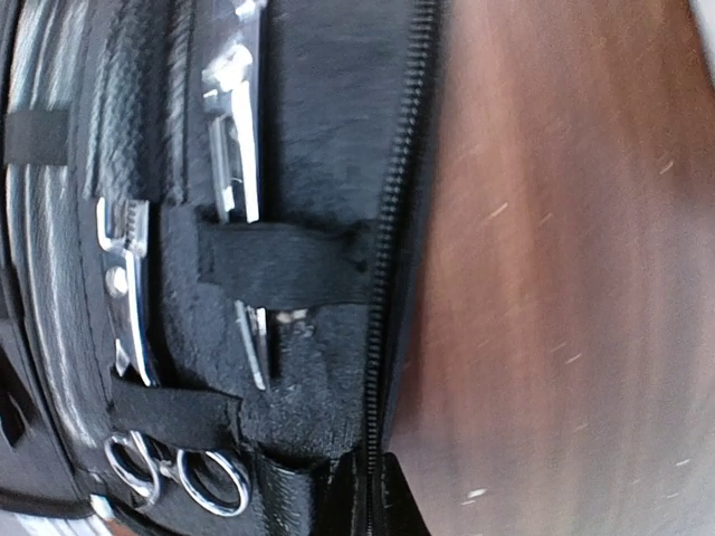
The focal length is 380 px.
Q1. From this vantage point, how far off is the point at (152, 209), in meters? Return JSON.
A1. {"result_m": 0.082}

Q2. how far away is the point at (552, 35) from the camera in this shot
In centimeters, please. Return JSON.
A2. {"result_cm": 7.0}

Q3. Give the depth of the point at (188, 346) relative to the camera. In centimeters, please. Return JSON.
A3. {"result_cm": 9.2}

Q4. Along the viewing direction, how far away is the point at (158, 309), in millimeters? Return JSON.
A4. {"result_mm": 90}

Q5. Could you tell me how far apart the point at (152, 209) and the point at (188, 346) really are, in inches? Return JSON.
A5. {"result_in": 1.5}

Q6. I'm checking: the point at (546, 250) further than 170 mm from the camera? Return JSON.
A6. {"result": false}

